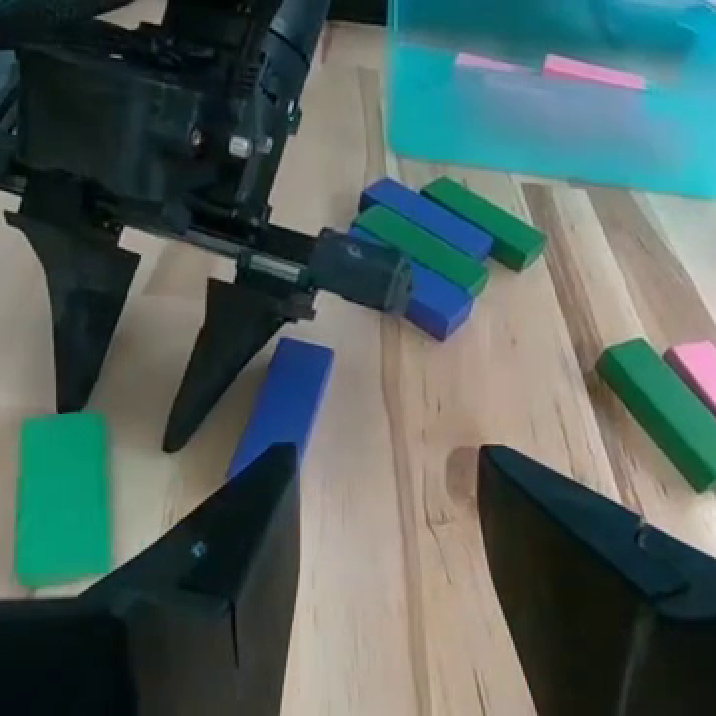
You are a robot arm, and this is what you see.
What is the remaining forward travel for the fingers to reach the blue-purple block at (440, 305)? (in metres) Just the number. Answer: 0.204
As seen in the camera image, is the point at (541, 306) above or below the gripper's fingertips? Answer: above
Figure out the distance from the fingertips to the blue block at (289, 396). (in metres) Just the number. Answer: 0.156
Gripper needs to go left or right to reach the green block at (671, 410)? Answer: right
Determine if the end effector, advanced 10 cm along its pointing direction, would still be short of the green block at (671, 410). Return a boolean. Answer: true
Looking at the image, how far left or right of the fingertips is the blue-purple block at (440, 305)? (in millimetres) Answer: right: 35
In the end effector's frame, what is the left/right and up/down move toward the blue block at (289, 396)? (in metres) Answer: left: 0.033; down: 0.051
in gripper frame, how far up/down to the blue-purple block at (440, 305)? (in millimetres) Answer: down: 30
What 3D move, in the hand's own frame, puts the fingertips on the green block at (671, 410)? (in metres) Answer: right: 0.134; down: 0.066; forward: 0.164
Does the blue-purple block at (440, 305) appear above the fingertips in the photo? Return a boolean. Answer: true
